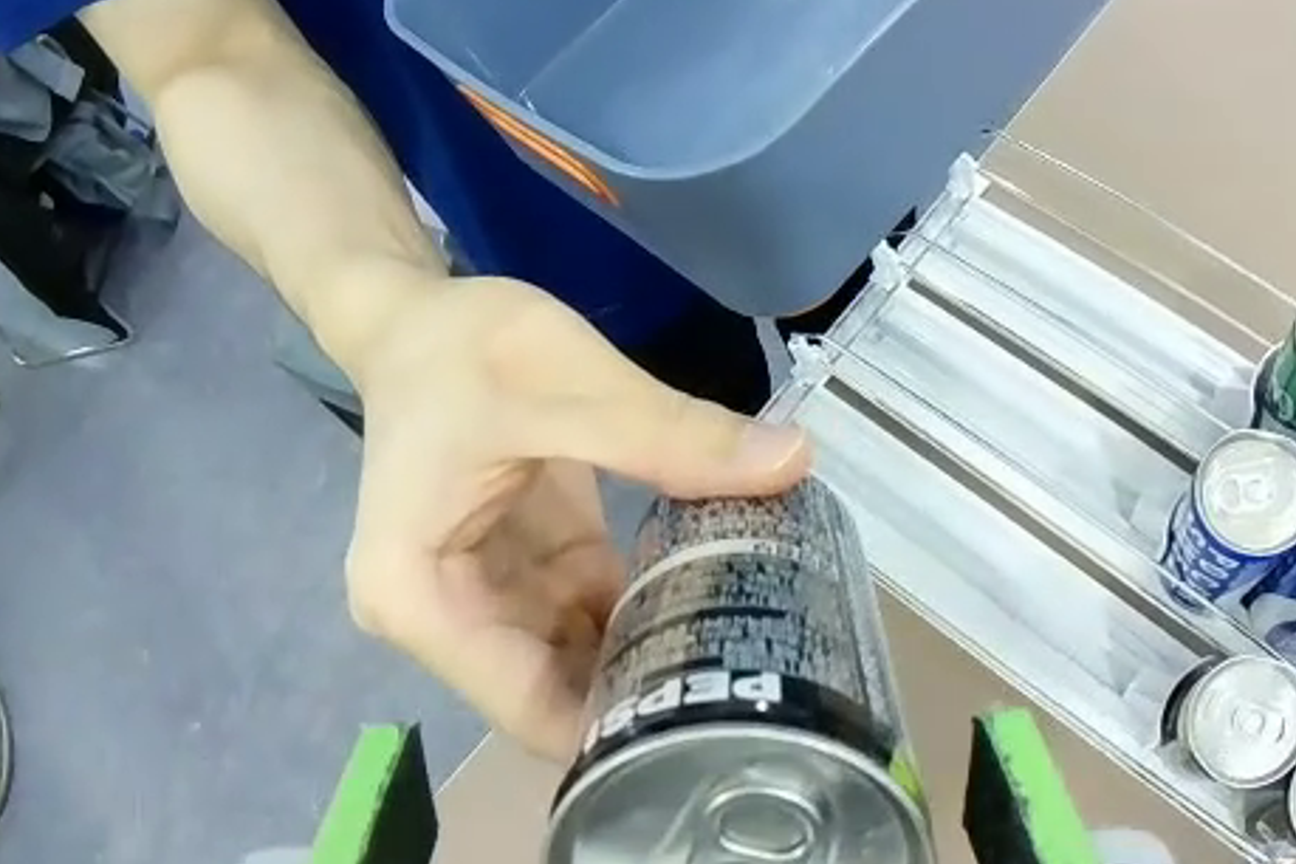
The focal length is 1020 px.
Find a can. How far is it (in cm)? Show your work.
Pixel: (738, 862)
Edge pixels: (565, 779), (901, 734)
Apparent span = sqrt((901 - 565)^2 + (779 - 734)^2) = 339 px
Real span ≈ 4.1 cm
Depth = focal length * real span / apparent span = 1020 * 4.1 / 339 = 12.3 cm
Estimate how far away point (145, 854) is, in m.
1.591
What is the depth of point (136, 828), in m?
1.612
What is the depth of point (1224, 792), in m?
0.425
